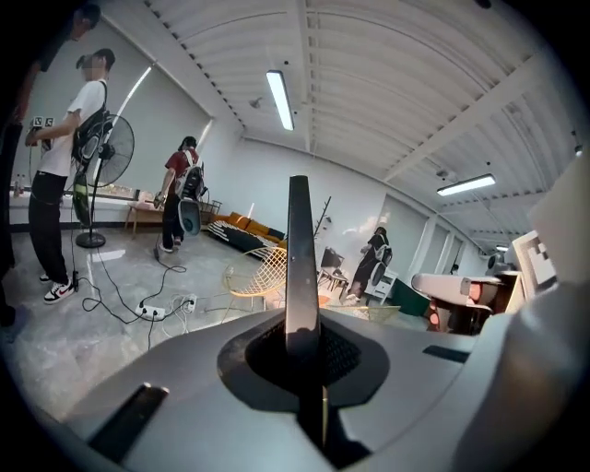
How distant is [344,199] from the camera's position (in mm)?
3072

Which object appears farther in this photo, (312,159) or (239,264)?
(312,159)

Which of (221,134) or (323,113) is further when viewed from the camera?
(221,134)

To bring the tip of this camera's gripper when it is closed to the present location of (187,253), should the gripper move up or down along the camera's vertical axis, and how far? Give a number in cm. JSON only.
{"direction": "down", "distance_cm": 21.1}

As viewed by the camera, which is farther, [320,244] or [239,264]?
[320,244]

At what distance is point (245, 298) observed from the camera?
1.421 m

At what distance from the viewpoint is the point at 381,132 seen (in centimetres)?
173.4

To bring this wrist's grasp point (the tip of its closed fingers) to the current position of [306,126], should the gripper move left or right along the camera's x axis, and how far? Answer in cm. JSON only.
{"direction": "right", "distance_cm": 16.2}

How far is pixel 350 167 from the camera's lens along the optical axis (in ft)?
9.499

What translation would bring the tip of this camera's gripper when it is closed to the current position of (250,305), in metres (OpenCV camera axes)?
(-0.501, 0.680, 1.230)

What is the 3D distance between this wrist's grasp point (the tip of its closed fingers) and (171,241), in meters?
2.238

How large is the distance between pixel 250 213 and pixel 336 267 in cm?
243.8

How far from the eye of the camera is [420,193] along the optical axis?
2704 mm

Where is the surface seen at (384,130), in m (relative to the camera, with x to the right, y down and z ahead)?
(1.377, -1.665, 1.652)

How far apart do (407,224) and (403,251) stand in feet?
2.276

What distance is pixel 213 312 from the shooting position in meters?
1.024

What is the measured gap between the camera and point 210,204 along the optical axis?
330.0 cm

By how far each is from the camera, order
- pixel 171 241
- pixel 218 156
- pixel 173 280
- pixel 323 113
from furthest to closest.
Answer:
1. pixel 218 156
2. pixel 323 113
3. pixel 171 241
4. pixel 173 280

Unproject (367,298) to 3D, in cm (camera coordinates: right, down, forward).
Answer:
(152.2, 134.6, 268.5)

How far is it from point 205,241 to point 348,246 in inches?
120.77

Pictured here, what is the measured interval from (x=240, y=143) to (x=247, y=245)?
2.886 metres

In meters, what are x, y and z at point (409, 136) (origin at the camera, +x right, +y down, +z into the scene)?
(1.722, -1.523, 1.501)

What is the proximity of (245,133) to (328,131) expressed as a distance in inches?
91.77

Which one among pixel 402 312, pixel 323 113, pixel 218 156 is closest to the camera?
pixel 323 113

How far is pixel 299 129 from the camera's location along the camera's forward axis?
255.4cm

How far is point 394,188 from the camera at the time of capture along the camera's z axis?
9.621 feet

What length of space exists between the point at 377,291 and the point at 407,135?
296.8 cm
